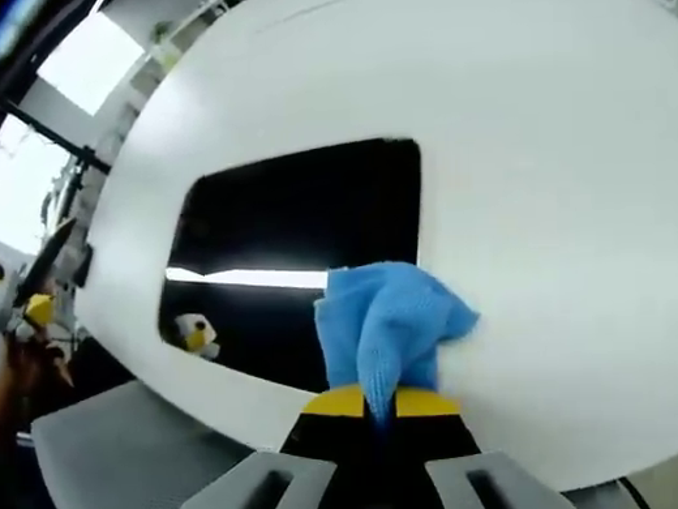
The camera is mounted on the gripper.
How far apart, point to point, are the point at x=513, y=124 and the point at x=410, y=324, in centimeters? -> ~14.7 cm
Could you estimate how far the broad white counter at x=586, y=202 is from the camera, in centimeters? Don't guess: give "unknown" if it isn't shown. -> The depth is 10.8 cm.
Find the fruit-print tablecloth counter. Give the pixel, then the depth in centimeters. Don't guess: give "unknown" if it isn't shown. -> unknown
